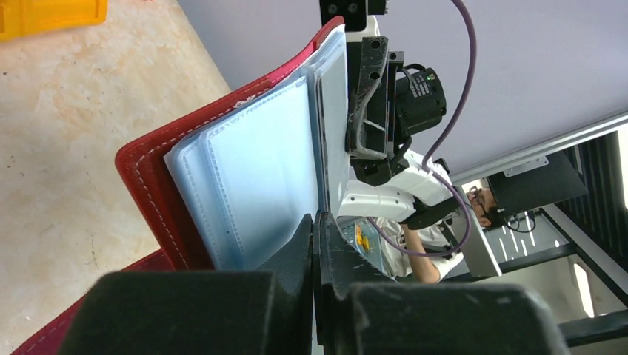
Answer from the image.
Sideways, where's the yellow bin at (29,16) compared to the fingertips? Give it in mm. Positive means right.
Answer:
-253
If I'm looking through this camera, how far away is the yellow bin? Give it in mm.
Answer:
276
